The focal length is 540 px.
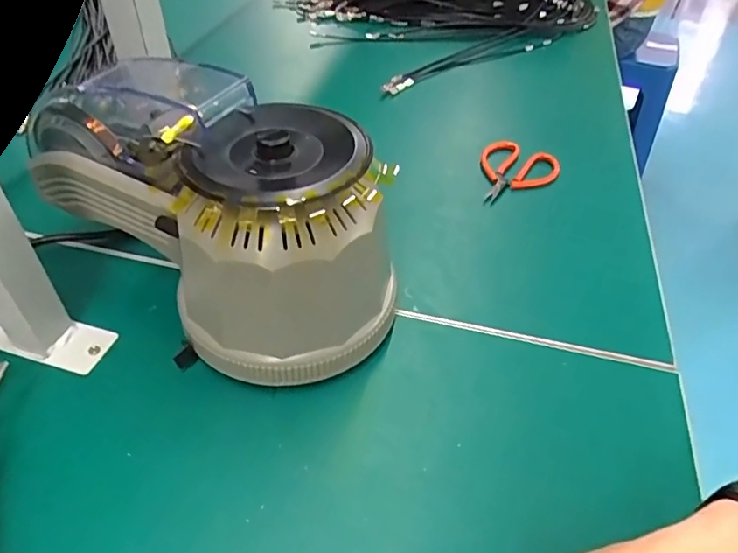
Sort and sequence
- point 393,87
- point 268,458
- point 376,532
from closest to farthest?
point 376,532 < point 268,458 < point 393,87

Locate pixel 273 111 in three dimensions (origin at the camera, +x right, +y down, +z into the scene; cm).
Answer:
(-6.4, -11.1, 36.1)

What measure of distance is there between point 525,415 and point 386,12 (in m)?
0.734

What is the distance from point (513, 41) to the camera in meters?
0.827

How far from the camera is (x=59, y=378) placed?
37.3cm

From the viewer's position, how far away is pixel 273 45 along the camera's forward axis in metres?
0.920

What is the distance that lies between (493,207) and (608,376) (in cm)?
20.5

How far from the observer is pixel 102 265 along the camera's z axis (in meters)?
0.455

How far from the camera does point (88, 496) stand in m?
0.317

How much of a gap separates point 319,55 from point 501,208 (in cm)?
43.2

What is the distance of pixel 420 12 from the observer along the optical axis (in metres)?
0.895

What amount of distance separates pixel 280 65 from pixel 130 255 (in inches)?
21.13

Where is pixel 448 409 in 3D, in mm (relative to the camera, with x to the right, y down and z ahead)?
(55, 93, 375)

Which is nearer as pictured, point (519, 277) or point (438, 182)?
point (519, 277)

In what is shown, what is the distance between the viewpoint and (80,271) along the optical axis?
0.447m

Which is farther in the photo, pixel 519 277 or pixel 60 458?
pixel 519 277

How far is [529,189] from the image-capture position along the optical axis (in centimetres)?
55.9

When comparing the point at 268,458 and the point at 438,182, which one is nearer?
the point at 268,458

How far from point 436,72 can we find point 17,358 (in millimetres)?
624

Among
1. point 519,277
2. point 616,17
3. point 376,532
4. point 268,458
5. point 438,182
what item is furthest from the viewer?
point 616,17

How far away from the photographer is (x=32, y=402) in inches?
14.09

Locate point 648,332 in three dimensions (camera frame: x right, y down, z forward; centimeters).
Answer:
(26.4, 5.3, 50.7)

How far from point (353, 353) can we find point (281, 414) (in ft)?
0.204
